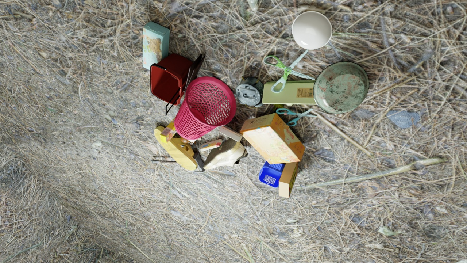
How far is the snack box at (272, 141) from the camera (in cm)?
119.6
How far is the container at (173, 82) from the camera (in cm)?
113.9
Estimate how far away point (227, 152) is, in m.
1.361
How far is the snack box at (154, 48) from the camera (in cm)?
115.3
